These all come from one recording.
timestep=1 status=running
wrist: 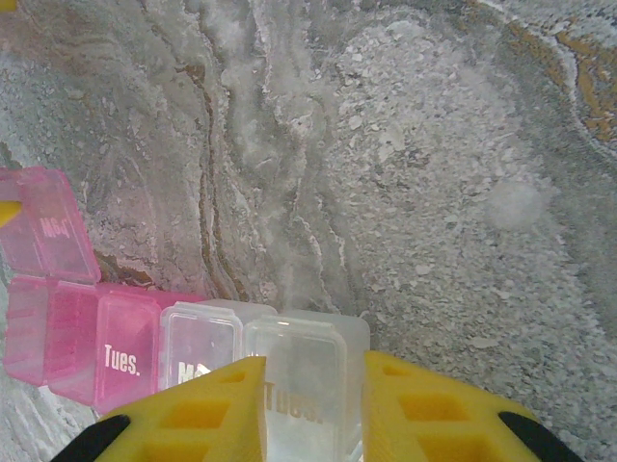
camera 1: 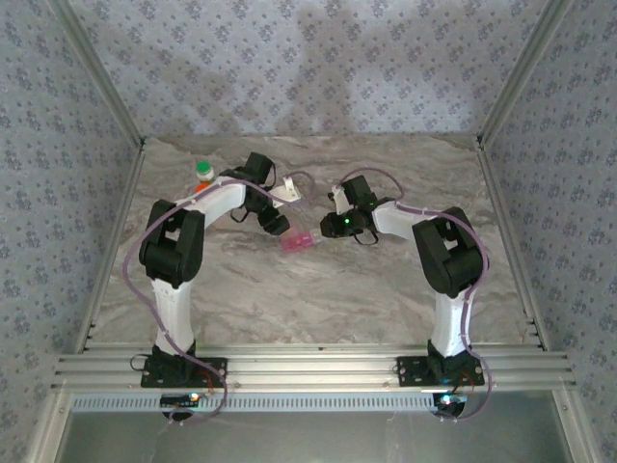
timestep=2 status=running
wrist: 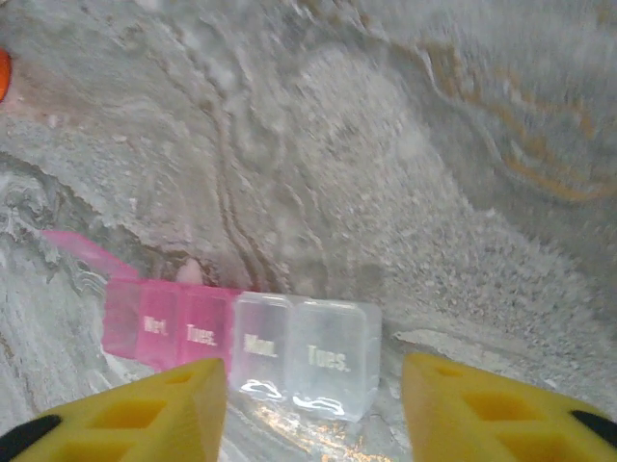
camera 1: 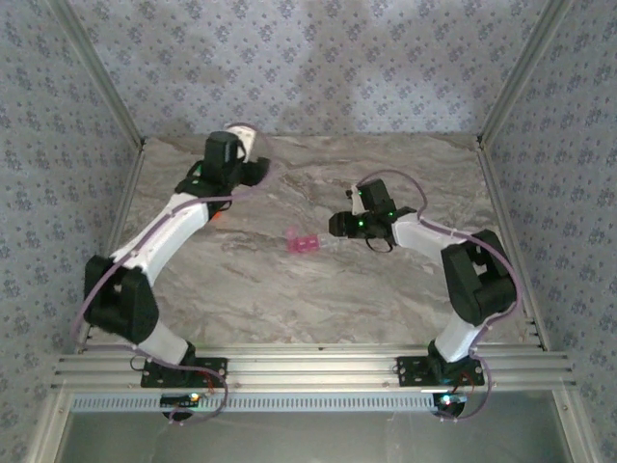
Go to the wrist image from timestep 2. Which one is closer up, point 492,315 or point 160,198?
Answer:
Point 492,315
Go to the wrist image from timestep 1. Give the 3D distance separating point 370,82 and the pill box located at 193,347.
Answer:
Approximately 0.090 metres
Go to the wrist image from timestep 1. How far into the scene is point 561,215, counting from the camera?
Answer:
Approximately 0.086 metres
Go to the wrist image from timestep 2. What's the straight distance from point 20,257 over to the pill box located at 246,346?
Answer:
Approximately 0.232 metres
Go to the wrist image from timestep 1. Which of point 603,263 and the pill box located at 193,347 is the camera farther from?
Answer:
The pill box located at 193,347
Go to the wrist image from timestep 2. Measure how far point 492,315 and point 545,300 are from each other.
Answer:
Approximately 0.017 metres
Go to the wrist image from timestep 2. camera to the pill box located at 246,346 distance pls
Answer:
Approximately 0.149 metres
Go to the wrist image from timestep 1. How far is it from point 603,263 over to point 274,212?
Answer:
Approximately 0.086 metres
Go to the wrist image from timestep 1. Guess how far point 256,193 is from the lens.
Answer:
Approximately 0.123 metres
